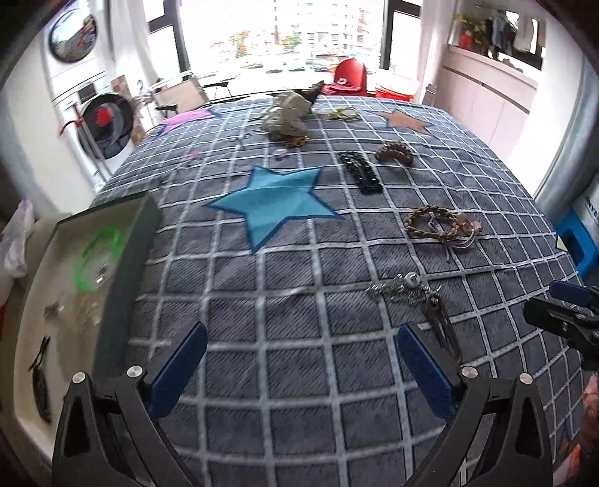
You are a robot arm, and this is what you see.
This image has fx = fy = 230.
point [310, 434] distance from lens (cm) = 10.8
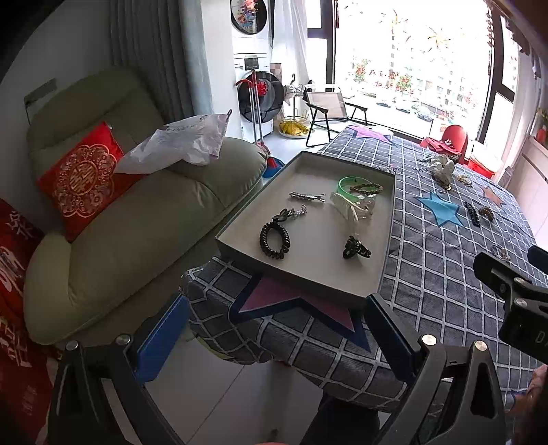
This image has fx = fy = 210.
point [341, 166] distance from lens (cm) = 40.8
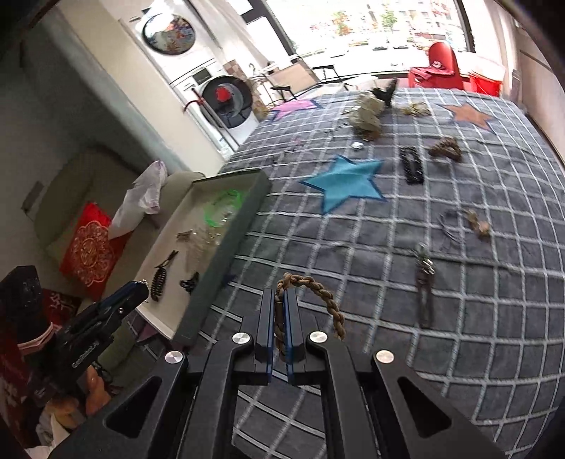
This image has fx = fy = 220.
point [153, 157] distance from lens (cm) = 88.7
